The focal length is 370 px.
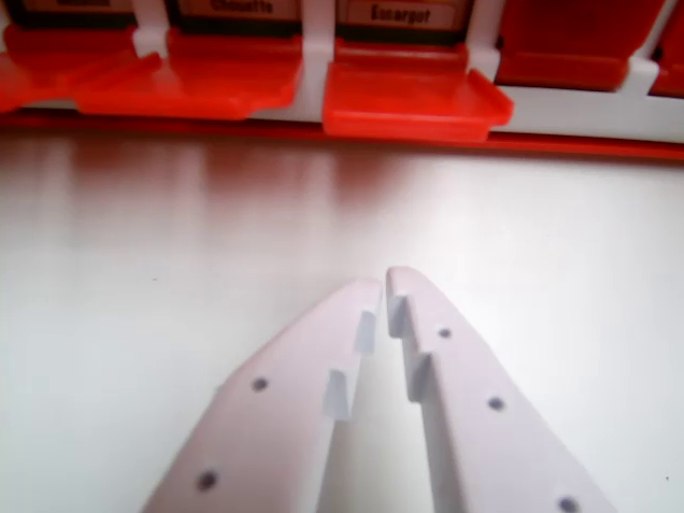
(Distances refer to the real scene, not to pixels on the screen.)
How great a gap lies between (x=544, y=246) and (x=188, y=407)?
0.306 feet

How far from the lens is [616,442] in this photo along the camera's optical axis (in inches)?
3.53

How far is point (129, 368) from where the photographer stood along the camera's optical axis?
0.292 feet

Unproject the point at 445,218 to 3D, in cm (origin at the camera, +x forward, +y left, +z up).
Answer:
(9.1, -2.5, 0.9)

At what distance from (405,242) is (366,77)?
0.04 metres

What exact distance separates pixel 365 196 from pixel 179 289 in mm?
50

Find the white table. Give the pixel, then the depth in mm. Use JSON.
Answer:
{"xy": [159, 224], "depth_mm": 90}

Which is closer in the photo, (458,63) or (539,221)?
(458,63)

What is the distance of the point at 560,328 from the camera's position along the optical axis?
3.55 inches

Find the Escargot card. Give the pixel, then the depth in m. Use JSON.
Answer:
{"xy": [399, 14], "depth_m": 0.070}

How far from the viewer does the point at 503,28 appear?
0.222ft

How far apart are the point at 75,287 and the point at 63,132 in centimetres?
3.8

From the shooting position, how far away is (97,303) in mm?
89

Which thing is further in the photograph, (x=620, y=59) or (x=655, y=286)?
(x=655, y=286)

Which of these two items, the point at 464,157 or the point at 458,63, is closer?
the point at 458,63

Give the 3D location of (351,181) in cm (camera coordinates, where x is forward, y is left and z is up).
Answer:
(9.1, -0.2, 1.9)

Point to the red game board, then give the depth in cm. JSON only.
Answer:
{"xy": [600, 143], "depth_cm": 8.4}

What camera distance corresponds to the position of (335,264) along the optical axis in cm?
9.0

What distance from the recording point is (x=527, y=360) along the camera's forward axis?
9.0 centimetres

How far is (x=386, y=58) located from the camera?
7.1cm
